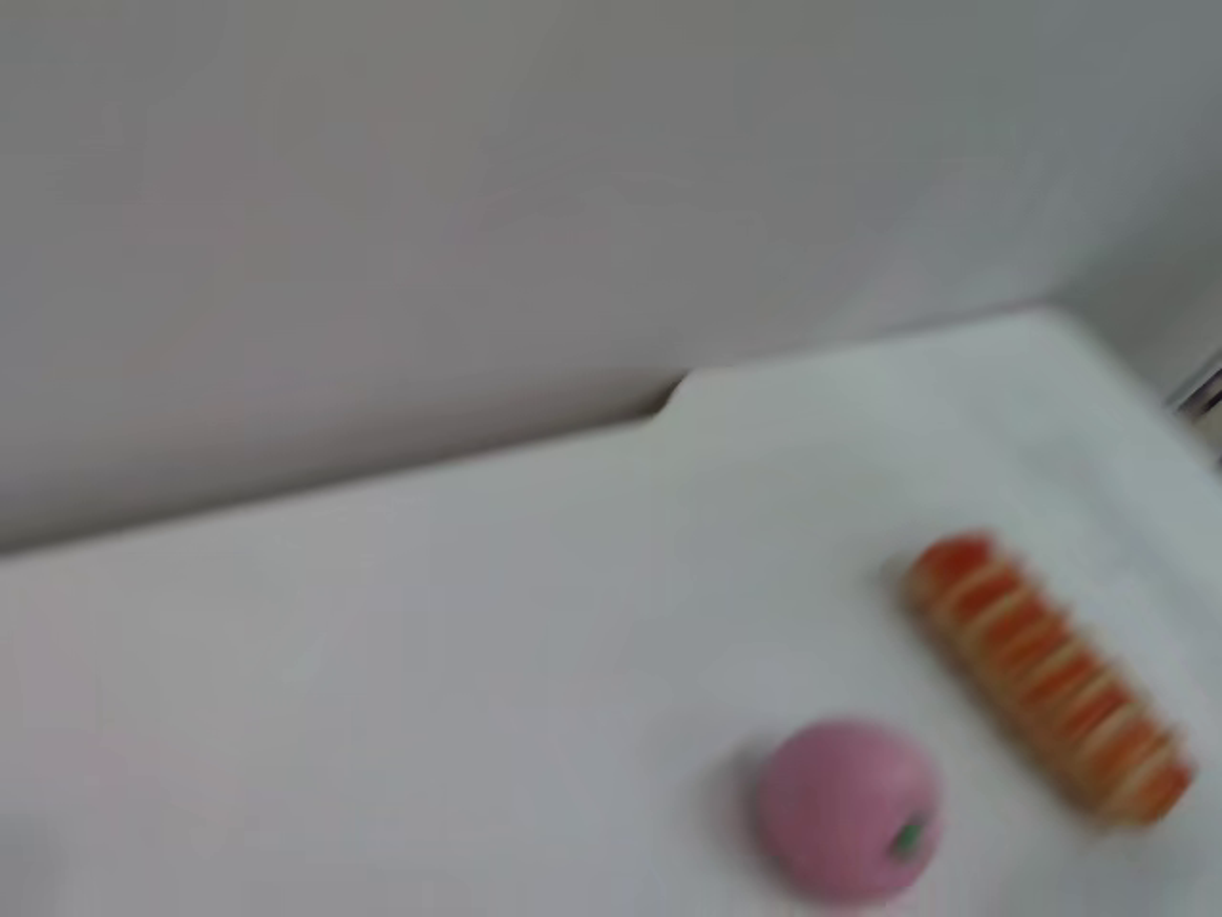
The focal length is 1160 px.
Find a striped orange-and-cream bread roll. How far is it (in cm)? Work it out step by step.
Pixel: (1045, 682)
Edges: (1006, 717), (1090, 642)
Apparent size = √((1090 − 1006)² + (717 − 642)²) = 113 px
True size ≈ 6.2 cm
Depth = focal length × true size ÷ apparent size = 1160 × 6.2 ÷ 113 = 63.6 cm
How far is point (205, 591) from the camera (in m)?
0.46
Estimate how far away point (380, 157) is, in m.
0.41
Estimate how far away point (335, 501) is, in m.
0.52
